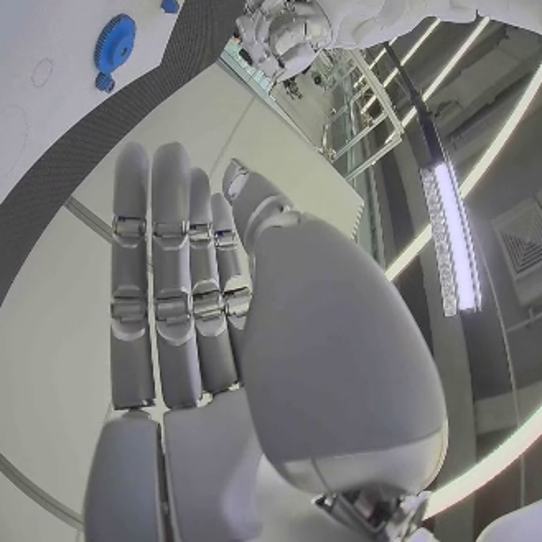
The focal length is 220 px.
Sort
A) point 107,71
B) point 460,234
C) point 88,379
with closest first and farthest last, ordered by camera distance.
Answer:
point 107,71
point 460,234
point 88,379

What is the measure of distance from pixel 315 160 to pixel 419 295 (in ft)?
6.72

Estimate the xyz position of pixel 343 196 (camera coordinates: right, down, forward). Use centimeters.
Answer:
(46.2, -37.5, 134.4)

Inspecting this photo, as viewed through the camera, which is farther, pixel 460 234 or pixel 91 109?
pixel 460 234

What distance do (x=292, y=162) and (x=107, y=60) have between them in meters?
1.20

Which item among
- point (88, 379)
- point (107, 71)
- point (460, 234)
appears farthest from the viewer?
point (88, 379)

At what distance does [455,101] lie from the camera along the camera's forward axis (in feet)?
7.27

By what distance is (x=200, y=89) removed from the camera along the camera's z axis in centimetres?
102.5

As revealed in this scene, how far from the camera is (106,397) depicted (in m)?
0.93

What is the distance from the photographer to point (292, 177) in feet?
4.27

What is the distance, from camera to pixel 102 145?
0.30 m

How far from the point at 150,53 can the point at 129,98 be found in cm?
7.5

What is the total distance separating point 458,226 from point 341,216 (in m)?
0.92

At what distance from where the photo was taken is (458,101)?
2167mm

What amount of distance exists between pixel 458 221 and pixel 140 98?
82.3 cm

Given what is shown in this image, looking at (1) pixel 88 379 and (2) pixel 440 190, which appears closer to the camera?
(2) pixel 440 190

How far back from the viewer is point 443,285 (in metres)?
0.52

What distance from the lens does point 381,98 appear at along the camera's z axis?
117.7 centimetres

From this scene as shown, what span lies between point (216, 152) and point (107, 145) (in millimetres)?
1024

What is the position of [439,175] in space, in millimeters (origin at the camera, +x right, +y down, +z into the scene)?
(521, -230, 548)

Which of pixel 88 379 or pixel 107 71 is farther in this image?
pixel 88 379

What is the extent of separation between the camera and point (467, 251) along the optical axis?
47.6cm

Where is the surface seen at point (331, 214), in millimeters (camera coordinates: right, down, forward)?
(390, -285, 1377)
